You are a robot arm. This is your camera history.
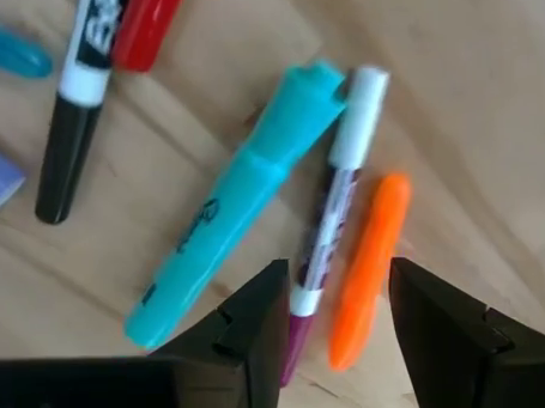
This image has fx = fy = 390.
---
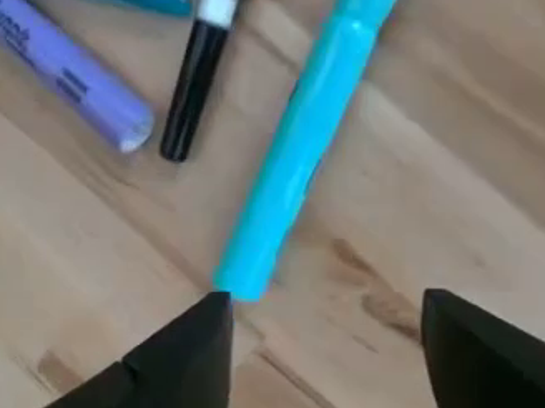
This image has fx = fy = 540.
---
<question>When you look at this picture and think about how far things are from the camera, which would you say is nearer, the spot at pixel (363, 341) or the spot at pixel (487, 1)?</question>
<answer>The spot at pixel (487, 1).</answer>
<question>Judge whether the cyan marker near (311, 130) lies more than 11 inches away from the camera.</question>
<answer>Nope.</answer>
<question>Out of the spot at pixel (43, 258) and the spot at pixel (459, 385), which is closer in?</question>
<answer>The spot at pixel (459, 385).</answer>
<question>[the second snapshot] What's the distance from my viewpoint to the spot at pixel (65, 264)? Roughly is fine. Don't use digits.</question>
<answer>Nine inches.</answer>
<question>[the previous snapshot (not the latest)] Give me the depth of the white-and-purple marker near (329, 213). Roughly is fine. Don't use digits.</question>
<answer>Five inches.</answer>
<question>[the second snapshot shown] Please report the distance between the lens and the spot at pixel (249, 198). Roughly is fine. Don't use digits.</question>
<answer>Seven inches.</answer>
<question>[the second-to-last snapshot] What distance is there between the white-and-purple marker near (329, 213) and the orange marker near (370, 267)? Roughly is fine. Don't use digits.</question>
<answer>One inch.</answer>
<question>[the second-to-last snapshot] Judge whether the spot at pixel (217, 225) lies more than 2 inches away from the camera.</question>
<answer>Yep.</answer>
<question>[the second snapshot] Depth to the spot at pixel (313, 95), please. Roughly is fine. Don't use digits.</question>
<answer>Six inches.</answer>
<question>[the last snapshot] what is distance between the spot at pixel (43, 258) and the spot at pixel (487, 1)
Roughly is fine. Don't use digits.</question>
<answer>Seven inches.</answer>
